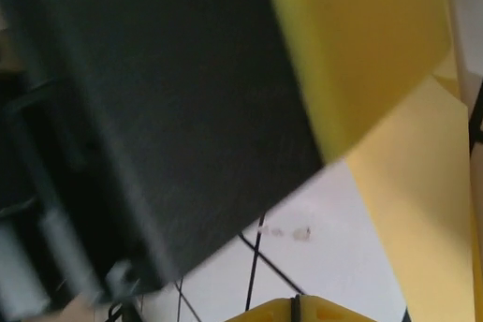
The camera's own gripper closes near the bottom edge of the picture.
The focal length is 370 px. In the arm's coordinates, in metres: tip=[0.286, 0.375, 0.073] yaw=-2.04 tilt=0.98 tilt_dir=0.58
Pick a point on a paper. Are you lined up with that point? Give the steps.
Paper: at (429, 234)
Where the gripper would land if lowered vertically: (431, 272)
Gap right in the image ~ -0.001 m
Gap up in the image ~ 0.013 m
Image right, in the arm's axes = (cos(yaw), sin(yaw)) = (cos(-2.04), sin(-2.04)) = (-0.452, -0.892)
Image up, in the arm's axes = (-sin(yaw), cos(yaw)) = (0.892, -0.452)
Move = gap right * image right + gap up * image up = -0.001 * (-0.452, -0.892) + 0.013 * (0.892, -0.452) = (0.012, -0.005) m
New position = tip + move = (0.286, 0.375) + (0.012, -0.005) = (0.298, 0.370) m
Distance to move = sqrt(0.012**2 + (-0.005)**2) = 0.013 m
Lined up (within 0.02 m)? 0.013 < 0.02, so yes
